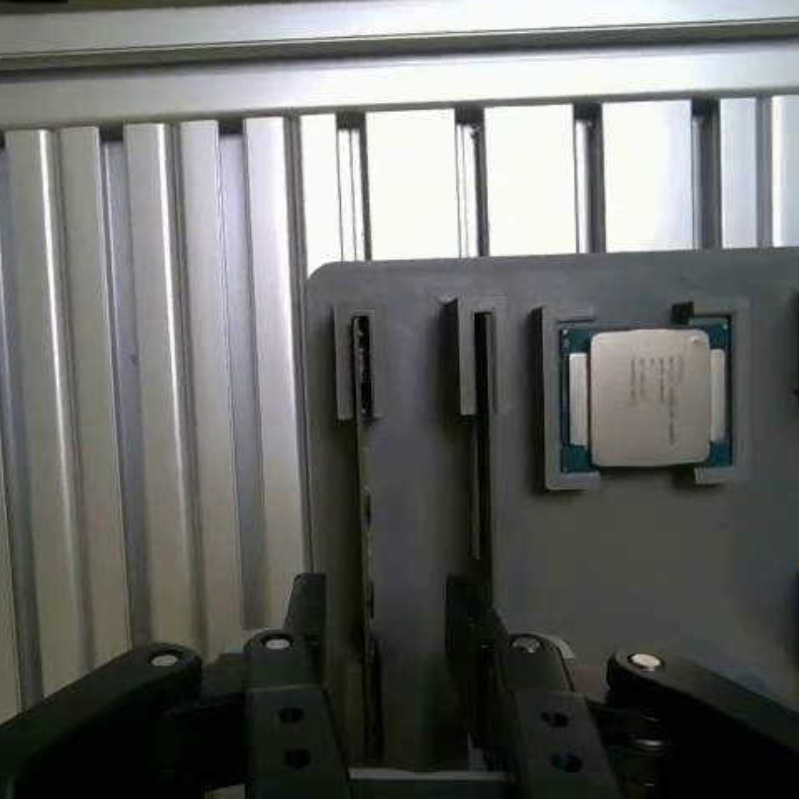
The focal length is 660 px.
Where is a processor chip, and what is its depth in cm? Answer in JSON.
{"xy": [651, 375], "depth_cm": 20.0}
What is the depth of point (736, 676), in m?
0.218
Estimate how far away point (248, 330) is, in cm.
22.5
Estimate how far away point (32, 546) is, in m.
0.227
